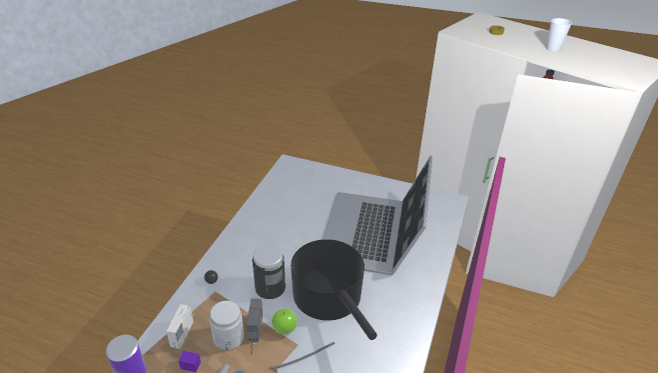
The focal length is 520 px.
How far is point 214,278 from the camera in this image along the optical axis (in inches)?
58.65

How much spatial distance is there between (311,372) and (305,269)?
0.327 metres

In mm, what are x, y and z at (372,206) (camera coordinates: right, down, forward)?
(148, 69, 1787)

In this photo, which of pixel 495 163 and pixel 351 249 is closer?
pixel 351 249

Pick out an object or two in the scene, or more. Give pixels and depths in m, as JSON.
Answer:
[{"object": "block", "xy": [190, 361], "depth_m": 1.262}, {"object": "laptop", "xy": [381, 224], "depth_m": 1.715}]

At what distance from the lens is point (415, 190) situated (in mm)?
1677

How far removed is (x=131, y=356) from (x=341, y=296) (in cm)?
52.8

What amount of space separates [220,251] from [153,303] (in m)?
0.796

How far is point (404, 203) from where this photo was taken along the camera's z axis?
1.755 metres

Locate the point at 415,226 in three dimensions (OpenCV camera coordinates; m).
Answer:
(0.243, 0.113, 1.492)

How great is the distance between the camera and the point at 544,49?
199.1cm

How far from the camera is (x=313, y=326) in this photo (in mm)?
1404

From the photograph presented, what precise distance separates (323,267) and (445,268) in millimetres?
365

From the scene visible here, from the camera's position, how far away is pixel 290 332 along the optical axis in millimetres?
1357

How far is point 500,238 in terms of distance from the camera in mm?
2230

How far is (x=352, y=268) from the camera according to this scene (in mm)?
1519
